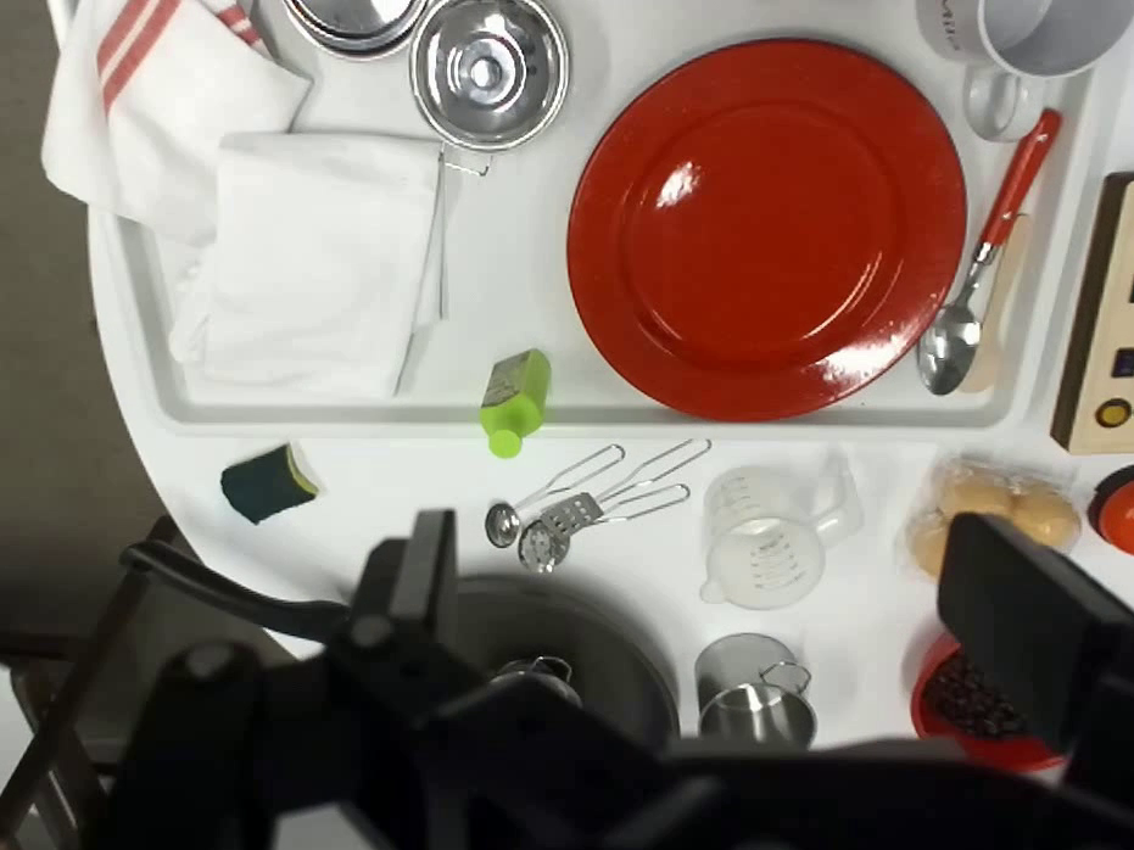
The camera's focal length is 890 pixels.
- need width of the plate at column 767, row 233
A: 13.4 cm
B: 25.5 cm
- B
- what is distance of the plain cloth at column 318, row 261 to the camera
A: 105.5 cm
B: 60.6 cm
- B
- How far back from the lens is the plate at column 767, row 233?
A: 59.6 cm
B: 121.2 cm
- A
